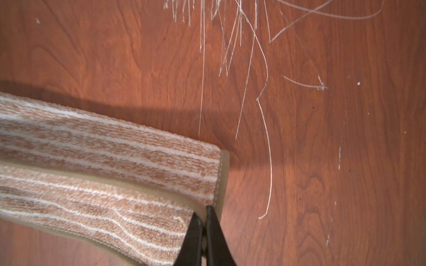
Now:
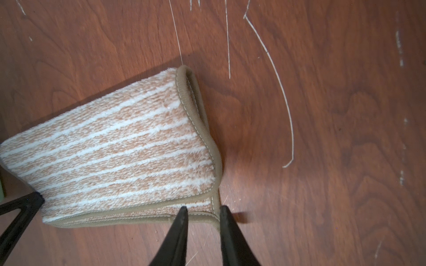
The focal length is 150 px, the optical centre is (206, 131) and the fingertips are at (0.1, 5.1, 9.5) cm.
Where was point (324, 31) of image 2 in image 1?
[303, 130]
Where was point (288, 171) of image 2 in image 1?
[261, 222]
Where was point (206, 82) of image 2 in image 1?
[216, 135]
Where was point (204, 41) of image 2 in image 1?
[223, 104]
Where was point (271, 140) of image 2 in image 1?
[254, 195]
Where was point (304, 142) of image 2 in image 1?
[276, 202]
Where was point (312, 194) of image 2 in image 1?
[274, 243]
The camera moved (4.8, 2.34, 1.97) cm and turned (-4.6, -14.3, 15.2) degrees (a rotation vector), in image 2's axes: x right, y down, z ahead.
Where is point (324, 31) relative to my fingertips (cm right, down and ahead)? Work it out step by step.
In image 1: (303, 130)
Lens distortion: small, but non-square pixels can throw off triangulation
Depth by eye ≈ 10.5 cm
Right of the camera ≈ 8.3 cm
Down from the camera ≈ -6.6 cm
From the fingertips = (right, down, depth) − fingertips = (8.3, -6.6, 10.5) − (0.1, 5.1, 9.5) = (8.2, -11.7, 1.0) cm
Is that point where the fingertips would close? no
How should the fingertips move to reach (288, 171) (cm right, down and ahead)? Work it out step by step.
In image 1: (261, 222)
Lens distortion: small
Corrected for the turn = (261, 222) rotated by (4.6, 14.3, -15.2) degrees = (329, 194)
Parallax in x = 329 − 288 = 41 px
Pixels from centre = 329 − 206 = 123 px
Depth = (focal length × move right − pixels from centre × move ahead) / parallax = (150 × 4.8 − 123 × 1.97) / 41 = (720 − 242.31) / 41 = 477.69 / 41 = 11.7 cm
Right of the camera = (x − centre x) × depth / focal length = (288 − 206) × 11.7 / 150 = 6.4 cm
Down from the camera = (y − centre y) × depth / focal length = (171 − 131) × 11.7 / 150 = 3.1 cm
From the fingertips = (right, down, depth) − fingertips = (6.4, 3.1, 11.7) − (0.1, 5.1, 9.5) = (6.3, -2.0, 2.2) cm
Is that point where the fingertips would close? no
